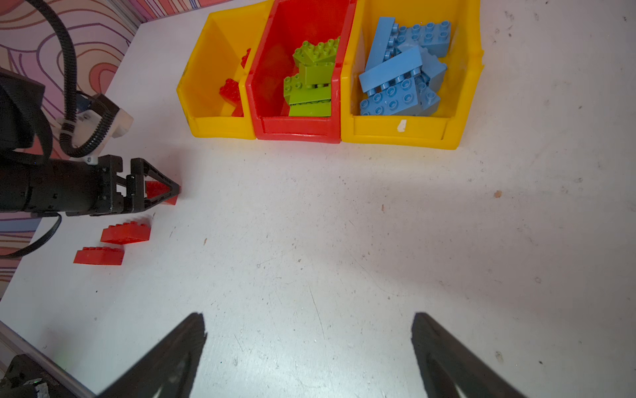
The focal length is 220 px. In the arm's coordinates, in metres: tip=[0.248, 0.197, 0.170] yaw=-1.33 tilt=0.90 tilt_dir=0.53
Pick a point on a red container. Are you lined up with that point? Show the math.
Red container: at (316, 21)
Going straight down, the gripper lands at: (354, 305)
Offset right in the picture ≈ -0.017 m
Offset up in the picture ≈ 0.347 m
Picture right, in the arm's axes = (cos(yaw), sin(yaw)) = (cos(-1.33), sin(-1.33)) = (0.238, -0.971)
Picture up, in the arm's axes = (-sin(yaw), cos(yaw)) = (0.971, 0.238)
Move = offset right × picture right + offset up × picture up = -0.017 × (0.238, -0.971) + 0.347 × (0.971, 0.238) = (0.333, 0.099) m
Goal = tip + move = (0.248, 0.197) + (0.333, 0.099) = (0.581, 0.296) m
Distance to move = √(0.333² + 0.099²) = 0.347 m
Lined up (within 0.02 m)? 0.347 ≥ 0.02, so no
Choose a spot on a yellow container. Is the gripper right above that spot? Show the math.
Yellow container: at (436, 131)
Going straight down, the gripper lands at: (354, 305)
Offset right in the picture ≈ 0.099 m
Offset up in the picture ≈ 0.152 m
Picture right, in the arm's axes = (cos(yaw), sin(yaw)) = (cos(-1.33), sin(-1.33)) = (0.238, -0.971)
Picture up, in the arm's axes = (-sin(yaw), cos(yaw)) = (0.971, 0.238)
Move = offset right × picture right + offset up × picture up = 0.099 × (0.238, -0.971) + 0.152 × (0.971, 0.238) = (0.171, -0.060) m
Goal = tip + move = (0.248, 0.197) + (0.171, -0.060) = (0.419, 0.137) m
Distance to move = √(0.171² + (-0.060)²) = 0.181 m
Lined up (within 0.02 m)? 0.181 ≥ 0.02, so no
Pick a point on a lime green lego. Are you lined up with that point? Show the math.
Lime green lego: at (319, 109)
Going straight down, the gripper lands at: (354, 305)
Offset right in the picture ≈ -0.022 m
Offset up in the picture ≈ 0.213 m
Picture right, in the arm's axes = (cos(yaw), sin(yaw)) = (cos(-1.33), sin(-1.33)) = (0.238, -0.971)
Picture up, in the arm's axes = (-sin(yaw), cos(yaw)) = (0.971, 0.238)
Move = offset right × picture right + offset up × picture up = -0.022 × (0.238, -0.971) + 0.213 × (0.971, 0.238) = (0.202, 0.072) m
Goal = tip + move = (0.248, 0.197) + (0.202, 0.072) = (0.450, 0.269) m
Distance to move = √(0.202² + 0.072²) = 0.214 m
Lined up (within 0.02 m)? 0.214 ≥ 0.02, so no
